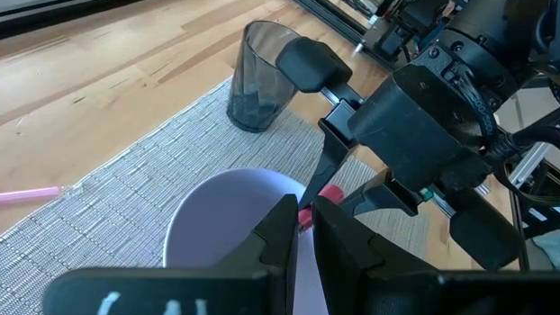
The spot at (x=182, y=96) is less than 220 mm from camera, true?
Answer:
no
Give the depth of the spot at (x=191, y=91) relative to the camera.
Answer:
approximately 397 mm
Estimate how far from the lens the spot at (x=54, y=40) is.
Answer:
approximately 355 mm
depth from camera for the spot at (x=200, y=200)
Answer:
approximately 243 mm
How much farther away does the spot at (x=185, y=219) sit than the spot at (x=515, y=56)?
Answer:
approximately 83 mm
